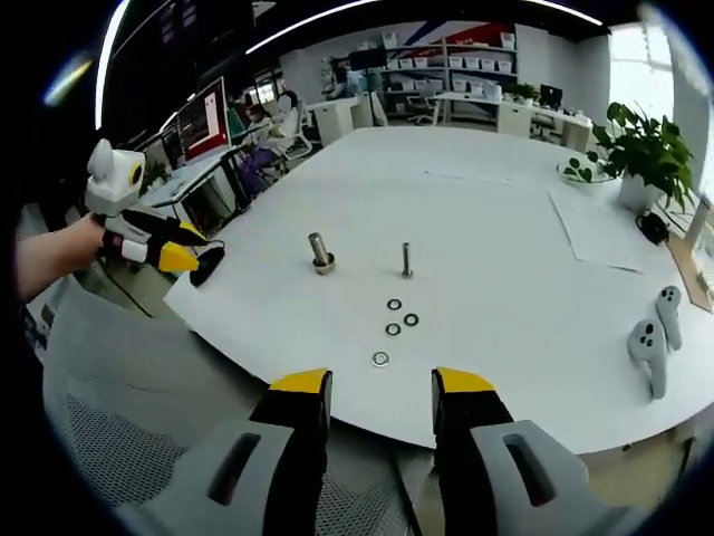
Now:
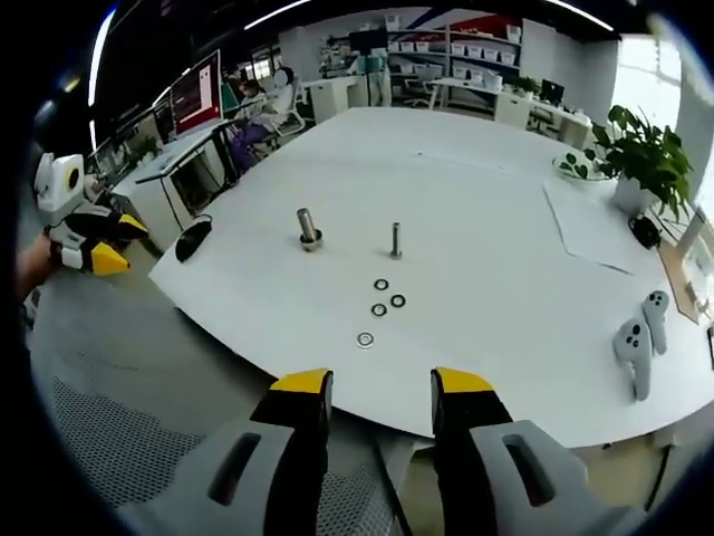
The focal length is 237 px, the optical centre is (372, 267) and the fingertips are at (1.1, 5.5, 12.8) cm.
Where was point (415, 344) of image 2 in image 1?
[429, 360]
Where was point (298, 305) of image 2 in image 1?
[312, 327]
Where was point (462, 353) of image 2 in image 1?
[474, 366]
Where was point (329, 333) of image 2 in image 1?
[344, 353]
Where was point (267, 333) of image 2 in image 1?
[282, 354]
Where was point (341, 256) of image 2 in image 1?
[354, 278]
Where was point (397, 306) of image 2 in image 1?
[411, 325]
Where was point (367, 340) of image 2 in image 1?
[382, 359]
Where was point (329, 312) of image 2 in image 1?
[343, 333]
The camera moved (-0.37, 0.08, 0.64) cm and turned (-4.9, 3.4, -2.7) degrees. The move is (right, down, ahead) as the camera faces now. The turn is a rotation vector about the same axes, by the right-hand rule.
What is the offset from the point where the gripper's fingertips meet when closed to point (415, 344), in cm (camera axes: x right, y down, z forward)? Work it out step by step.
In image 1: (429, 360)
Lens distortion: small
Corrected for the turn = (429, 360) rotated by (4.9, -3.4, 2.7) degrees = (409, 339)
Disparity in x = 409 - 415 = -6 px, too small to triangulate
Depth: about 25.5 cm
Right of the camera: about 4.9 cm
Down from the camera: about 8.8 cm
From the fingertips = (right, down, depth) - fingertips = (4.9, 8.8, 25.5) - (1.1, 5.5, 12.8) = (3.8, 3.3, 12.7) cm
Between the fingers? no
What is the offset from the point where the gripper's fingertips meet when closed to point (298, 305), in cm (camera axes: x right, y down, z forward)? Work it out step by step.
In image 1: (312, 327)
Lens distortion: small
Corrected for the turn = (312, 327) rotated by (4.9, -3.4, 2.7) degrees = (296, 303)
Disparity in x = 296 - 298 = -2 px, too small to triangulate
Depth: about 30.0 cm
Right of the camera: about -9.8 cm
Down from the camera: about 5.1 cm
From the fingertips = (right, down, depth) - fingertips = (-9.8, 5.1, 30.0) - (1.1, 5.5, 12.8) = (-10.9, -0.4, 17.2) cm
Between the fingers? no
